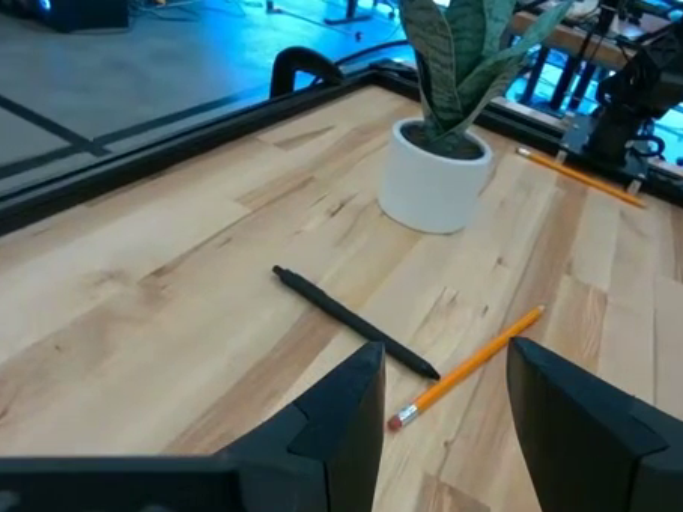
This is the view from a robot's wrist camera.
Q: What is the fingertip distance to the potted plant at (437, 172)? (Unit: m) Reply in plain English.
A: It's 0.334 m.
